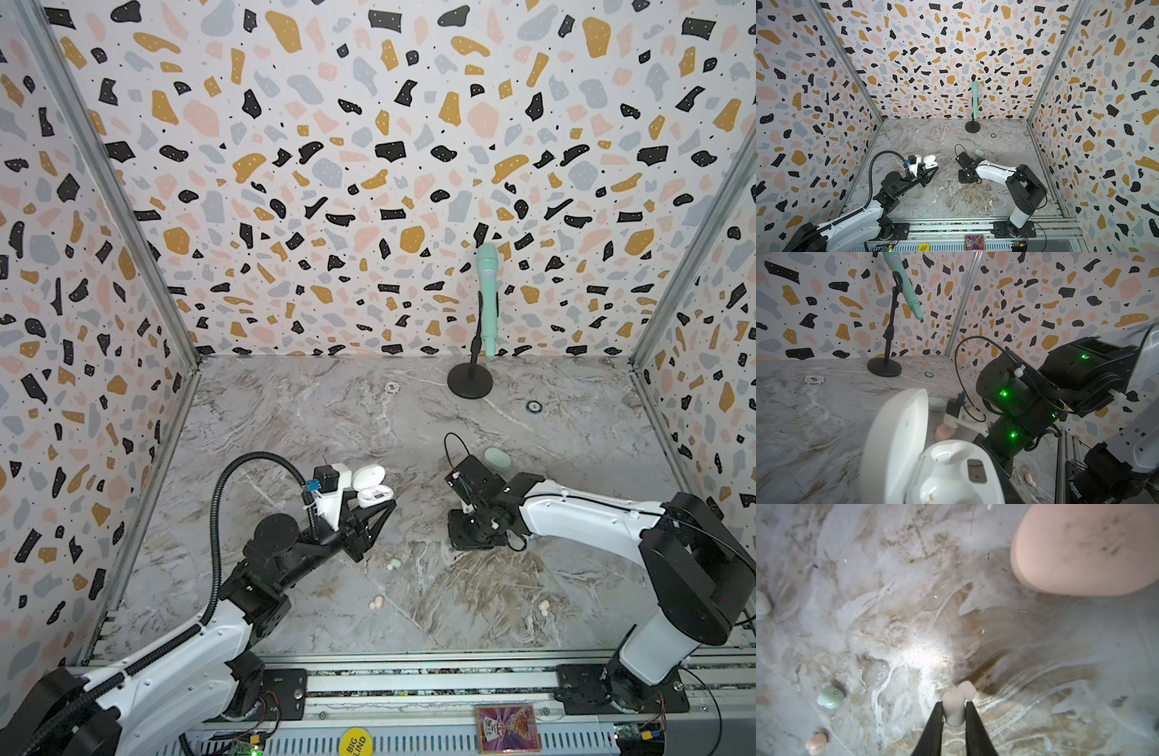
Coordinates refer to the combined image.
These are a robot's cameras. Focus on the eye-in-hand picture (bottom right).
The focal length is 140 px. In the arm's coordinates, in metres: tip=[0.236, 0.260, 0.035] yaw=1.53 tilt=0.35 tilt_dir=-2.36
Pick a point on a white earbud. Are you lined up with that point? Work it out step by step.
White earbud: at (953, 712)
Where the gripper would land: (952, 709)
Error right in the image: about 0.002 m
Error up in the image: about 0.004 m
Image right, in the arm's axes = (cos(yaw), sin(yaw)) = (cos(1.53), sin(1.53)) = (0.041, 0.999)
Image up, in the arm's axes = (-sin(yaw), cos(yaw)) = (-0.999, 0.041)
Move = error right * image right + error up * image up = 0.002 * (0.041, 0.999) + 0.004 * (-0.999, 0.041) = (-0.004, 0.002) m
Goal = tip + move = (0.236, 0.260) + (-0.004, 0.002) = (0.232, 0.262) m
Distance to move = sqrt((-0.004)^2 + 0.002^2) = 0.004 m
Lined up (within 0.02 m)? 0.004 < 0.02, so yes
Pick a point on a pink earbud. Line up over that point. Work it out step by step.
Pink earbud: at (817, 742)
Where the gripper would land: (952, 709)
Error right in the image: about -0.159 m
Error up in the image: about -0.082 m
Image right, in the arm's axes = (cos(yaw), sin(yaw)) = (cos(1.53), sin(1.53)) = (0.041, 0.999)
Image up, in the arm's axes = (-sin(yaw), cos(yaw)) = (-0.999, 0.041)
Move = error right * image right + error up * image up = -0.159 * (0.041, 0.999) + (-0.082) * (-0.999, 0.041) = (0.075, -0.162) m
Goal = tip + move = (0.236, 0.260) + (0.075, -0.162) = (0.311, 0.098) m
Distance to move = sqrt(0.075^2 + (-0.162)^2) = 0.179 m
Lined up before the move (within 0.02 m)? 0.179 >= 0.02, so no
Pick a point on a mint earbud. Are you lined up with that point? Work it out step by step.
Mint earbud: at (830, 697)
Where the gripper would land: (952, 709)
Error right in the image: about -0.121 m
Error up in the image: about -0.019 m, ignoring height (the point only appears above the landing spot because of the viewpoint)
Image right, in the arm's axes = (cos(yaw), sin(yaw)) = (cos(1.53), sin(1.53)) = (0.041, 0.999)
Image up, in the arm's axes = (-sin(yaw), cos(yaw)) = (-0.999, 0.041)
Move = error right * image right + error up * image up = -0.121 * (0.041, 0.999) + (-0.019) * (-0.999, 0.041) = (0.014, -0.122) m
Goal = tip + move = (0.236, 0.260) + (0.014, -0.122) = (0.250, 0.138) m
Distance to move = sqrt(0.014^2 + (-0.122)^2) = 0.123 m
Lined up (within 0.02 m)? 0.123 >= 0.02, so no
